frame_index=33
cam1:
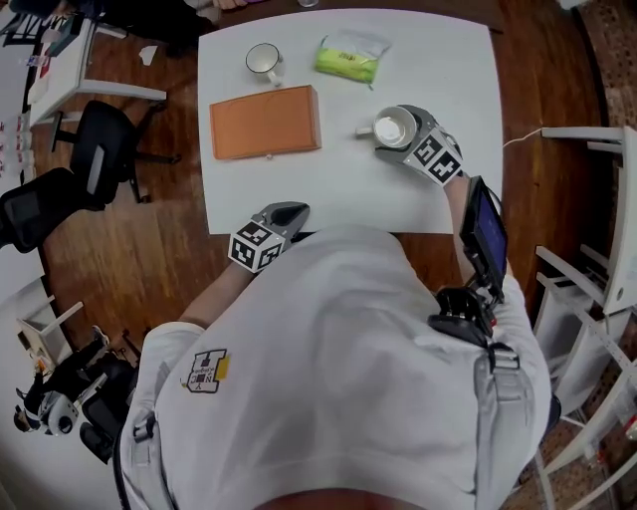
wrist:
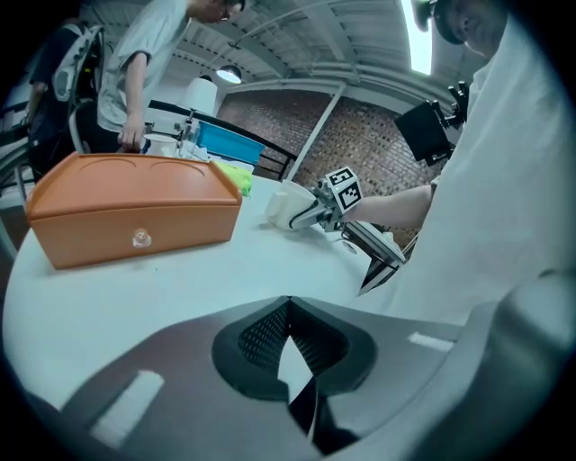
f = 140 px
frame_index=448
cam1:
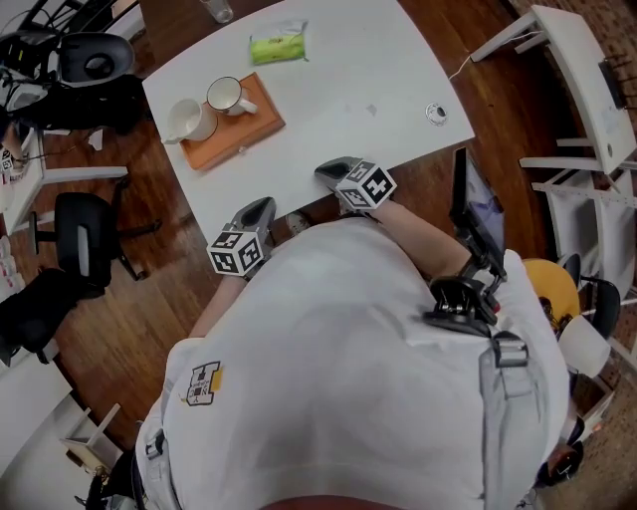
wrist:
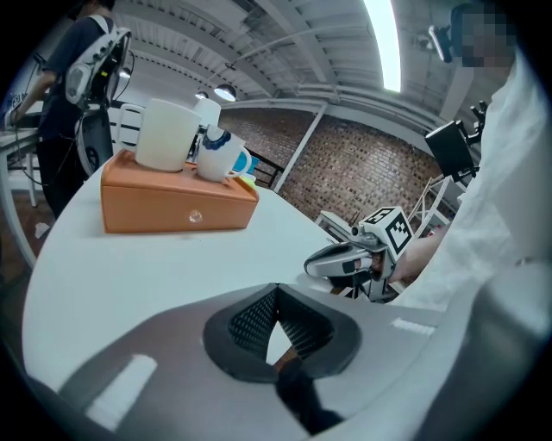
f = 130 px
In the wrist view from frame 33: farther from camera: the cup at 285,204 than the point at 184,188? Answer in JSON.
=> {"estimate": true}
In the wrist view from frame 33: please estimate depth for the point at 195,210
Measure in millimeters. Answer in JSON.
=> {"estimate_mm": 134}
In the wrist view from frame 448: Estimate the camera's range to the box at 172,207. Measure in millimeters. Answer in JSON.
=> {"estimate_mm": 142}
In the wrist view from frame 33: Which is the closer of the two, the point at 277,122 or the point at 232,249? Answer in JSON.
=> {"estimate": "point at 232,249"}
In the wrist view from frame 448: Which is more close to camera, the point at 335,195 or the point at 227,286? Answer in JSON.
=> {"estimate": "point at 227,286"}
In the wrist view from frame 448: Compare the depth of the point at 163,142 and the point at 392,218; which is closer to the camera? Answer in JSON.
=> {"estimate": "point at 163,142"}
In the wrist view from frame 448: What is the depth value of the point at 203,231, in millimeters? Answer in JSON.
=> {"estimate_mm": 200}
